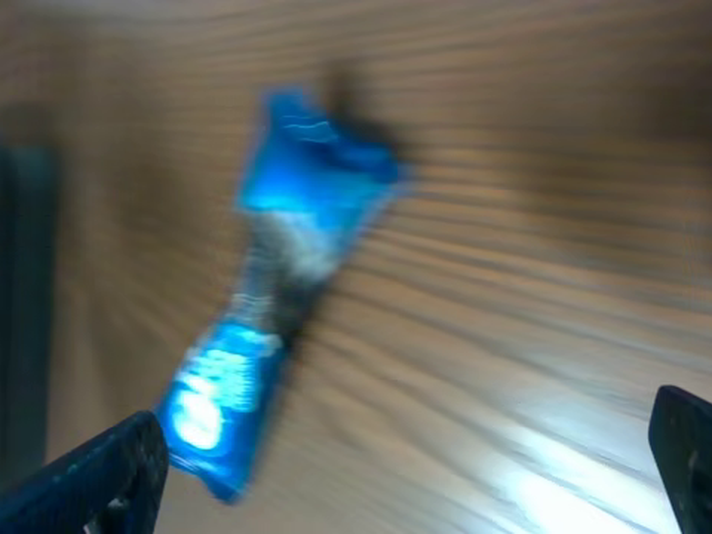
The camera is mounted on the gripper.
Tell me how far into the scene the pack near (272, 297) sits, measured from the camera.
18.6 cm.
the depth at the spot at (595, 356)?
13.8 cm.
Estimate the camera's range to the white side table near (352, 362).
I can't see the white side table here.
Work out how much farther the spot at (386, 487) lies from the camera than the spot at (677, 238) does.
7.0 cm.
